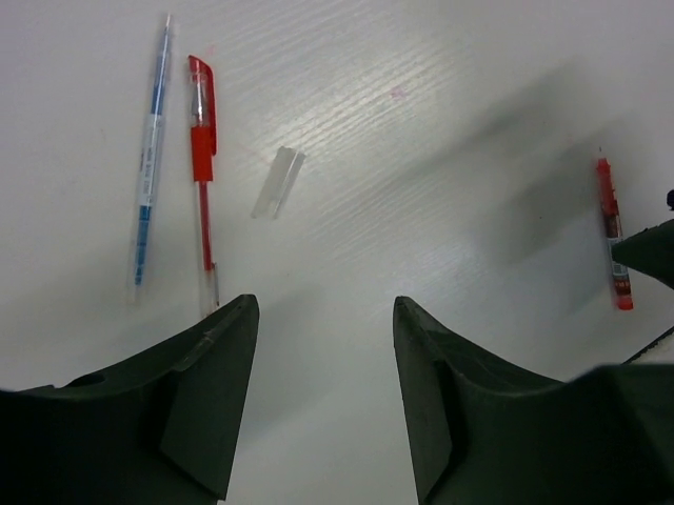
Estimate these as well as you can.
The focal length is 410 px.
<question>Which is closer to where the photo was taken from, the red pen at pixel (x=200, y=158) or the spot at pixel (x=499, y=164)?</question>
<answer>The red pen at pixel (x=200, y=158).</answer>
<question>Find the real distance, not the image one, between the spot at pixel (x=138, y=343) and the red pen at pixel (x=200, y=158). In cm, please.</question>
<answer>11.0 cm.</answer>
<question>Work out how far the spot at pixel (x=90, y=179) is from the camera's viewpoint. In cm, please.</question>
<answer>21.6 cm.</answer>
<question>How far from the spot at pixel (x=212, y=220) is the spot at pixel (x=61, y=148)? In cm, please.</question>
<answer>8.3 cm.</answer>
<question>I want to know how far the spot at pixel (x=212, y=220) is from the camera. In cm, please.</question>
<answer>23.3 cm.</answer>
<question>camera to the spot at pixel (x=46, y=44) distance pls
In cm, please.</question>
<answer>20.4 cm.</answer>
<question>distance from camera to the spot at pixel (x=399, y=31)? In cm, please.</question>
<answer>24.4 cm.</answer>
<question>Find the depth of the spot at pixel (x=138, y=343). In cm, please.</question>
<answer>23.2 cm.</answer>
